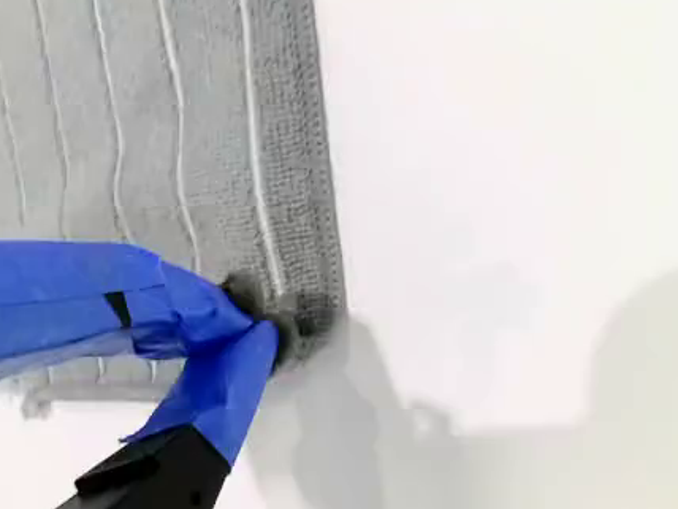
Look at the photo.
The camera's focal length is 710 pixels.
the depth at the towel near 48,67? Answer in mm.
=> 196 millimetres
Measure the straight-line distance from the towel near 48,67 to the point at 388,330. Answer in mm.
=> 120 millimetres
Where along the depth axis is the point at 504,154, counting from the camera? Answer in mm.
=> 138 millimetres
